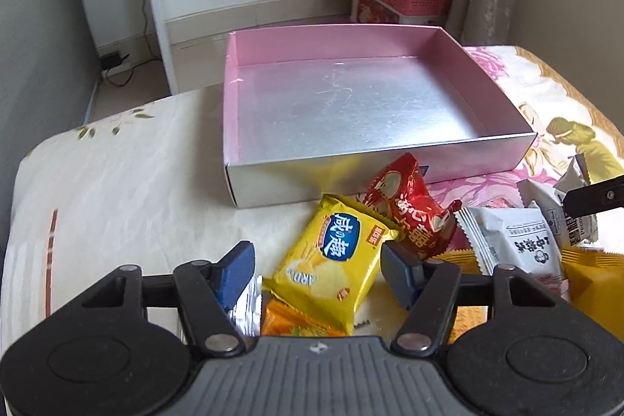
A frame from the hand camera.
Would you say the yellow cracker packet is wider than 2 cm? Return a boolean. true
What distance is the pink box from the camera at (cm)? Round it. 30
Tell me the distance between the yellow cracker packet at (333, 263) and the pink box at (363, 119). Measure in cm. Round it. 16
